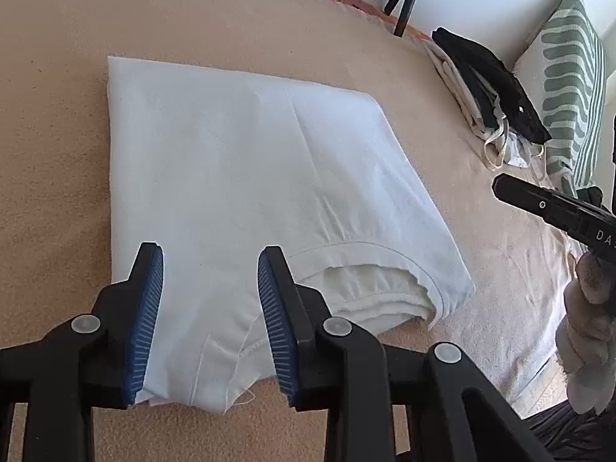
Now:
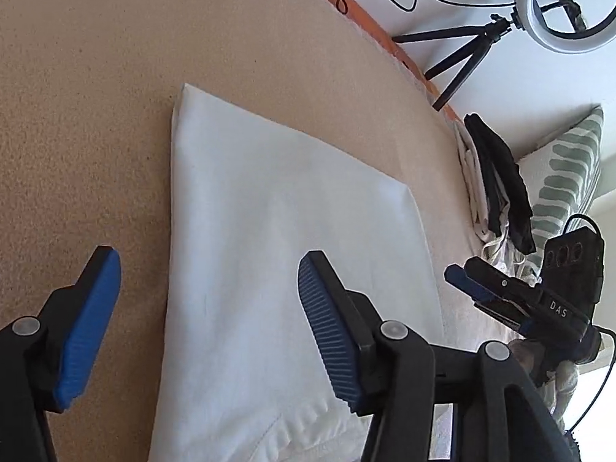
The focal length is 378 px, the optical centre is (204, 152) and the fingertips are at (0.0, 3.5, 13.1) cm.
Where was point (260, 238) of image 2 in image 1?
[196, 150]
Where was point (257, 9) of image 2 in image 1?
out of view
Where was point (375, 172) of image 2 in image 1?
[323, 87]
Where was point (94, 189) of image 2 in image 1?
[50, 143]
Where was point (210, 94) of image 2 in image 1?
[132, 58]
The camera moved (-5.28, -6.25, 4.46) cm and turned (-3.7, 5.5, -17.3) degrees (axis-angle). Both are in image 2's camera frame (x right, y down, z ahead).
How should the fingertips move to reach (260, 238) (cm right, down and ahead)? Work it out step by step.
In image 1: (196, 150)
Lens distortion: small
Without the rotation = (196, 150) rotated by (3.7, -5.5, 17.3) degrees = (165, 118)
Disparity in y = 118 - 238 = -120 px
Pixels from centre = 118 - 152 = -34 px
Depth = (focal length · move down - pixels from centre · move ahead) / disparity = (378 · (-6.25) - (-34) · 4.46) / (-120) = (-2362.5 - (-151.64)) / (-120) = -2210.86 / (-120) = 18.4 cm
Right of the camera = (x - centre x) · depth / focal length = (260 - 204) · 18.4 / 378 = 2.7 cm
Down from the camera = (y - centre y) · depth / focal length = (238 - 152) · 18.4 / 378 = 4.2 cm
Offset = (right, down, depth) - fingertips = (2.7, 4.2, 18.4) - (0.0, 3.5, 13.1) = (2.7, 0.7, 5.3) cm
Between the fingers? no
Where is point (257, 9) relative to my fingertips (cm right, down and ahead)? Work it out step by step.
In image 1: out of view, so can't triangulate
Depth by eye ≈ 28.7 cm
Right of the camera ≈ 4.3 cm
Down from the camera ≈ -11.6 cm
Offset = (right, down, depth) - fingertips = (4.3, -11.6, 28.7) - (0.0, 3.5, 13.1) = (4.3, -15.1, 15.6) cm
Between the fingers? no
